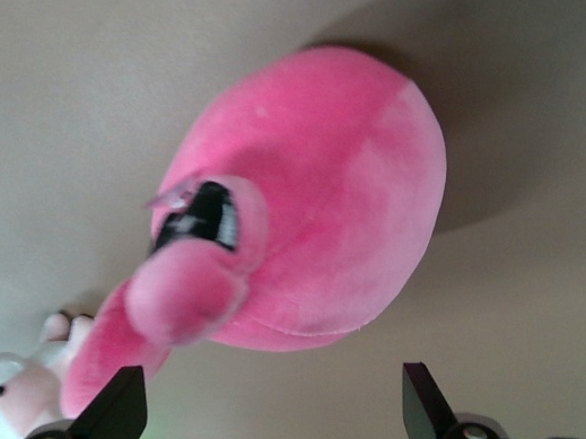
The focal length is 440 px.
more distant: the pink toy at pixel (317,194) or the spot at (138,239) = spot at (138,239)
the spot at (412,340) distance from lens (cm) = 38.7
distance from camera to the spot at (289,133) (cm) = 18.4
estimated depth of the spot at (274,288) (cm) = 17.3
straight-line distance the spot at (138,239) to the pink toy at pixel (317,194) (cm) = 30.9
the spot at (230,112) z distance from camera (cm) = 20.4
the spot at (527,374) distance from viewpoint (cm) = 36.4
